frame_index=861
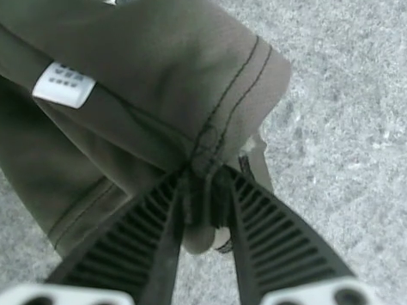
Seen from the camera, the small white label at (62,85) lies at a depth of 0.138 m.
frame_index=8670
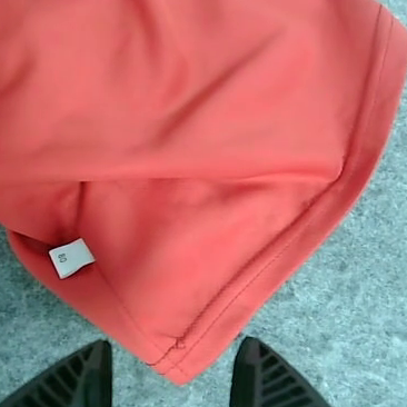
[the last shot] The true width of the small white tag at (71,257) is 0.015 m.
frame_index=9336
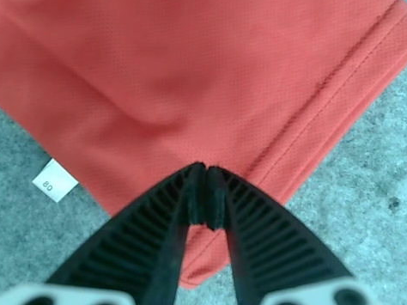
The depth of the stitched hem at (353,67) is 0.168 m.
